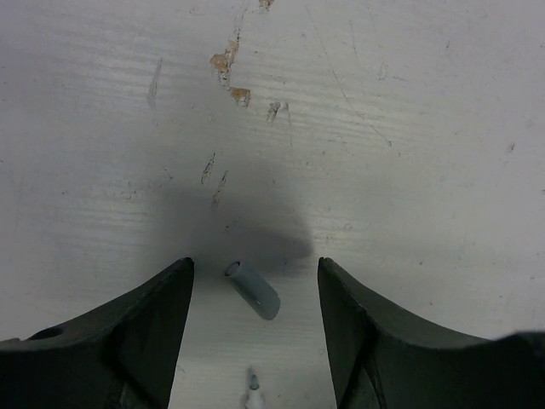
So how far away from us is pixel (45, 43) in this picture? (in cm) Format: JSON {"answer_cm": 11.6}
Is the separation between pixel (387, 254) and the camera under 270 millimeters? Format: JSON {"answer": true}
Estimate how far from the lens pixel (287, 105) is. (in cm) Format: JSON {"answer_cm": 13.7}
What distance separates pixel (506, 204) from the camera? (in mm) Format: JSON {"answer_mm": 171}
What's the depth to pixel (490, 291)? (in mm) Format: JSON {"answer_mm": 188}
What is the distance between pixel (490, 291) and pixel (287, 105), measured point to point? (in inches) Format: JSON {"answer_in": 6.2}
